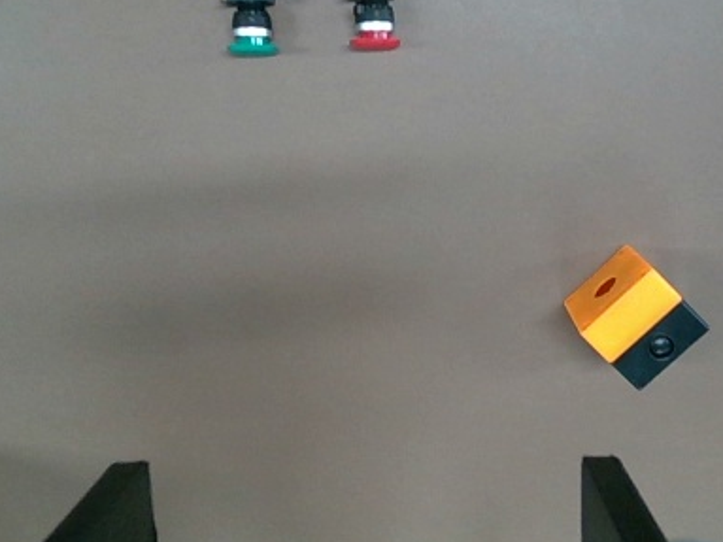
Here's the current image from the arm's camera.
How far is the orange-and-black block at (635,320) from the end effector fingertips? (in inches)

16.1 in

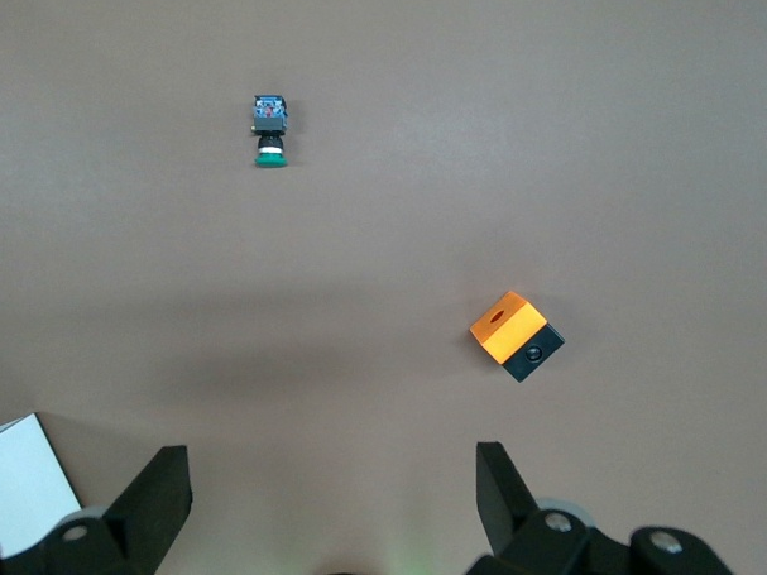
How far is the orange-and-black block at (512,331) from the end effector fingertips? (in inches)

16.7 in

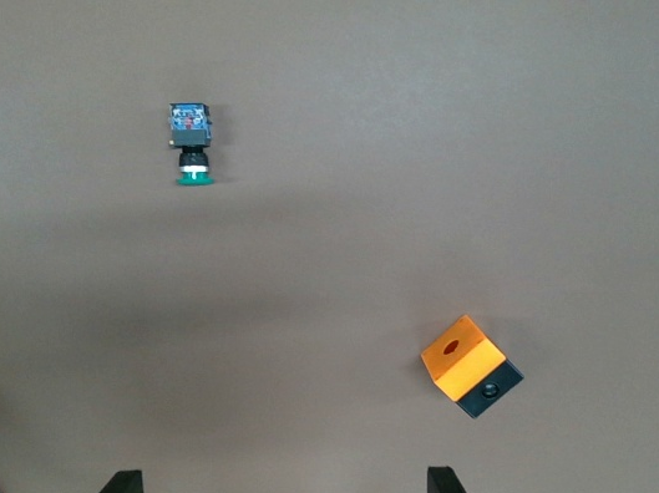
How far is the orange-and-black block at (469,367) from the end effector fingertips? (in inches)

14.8 in

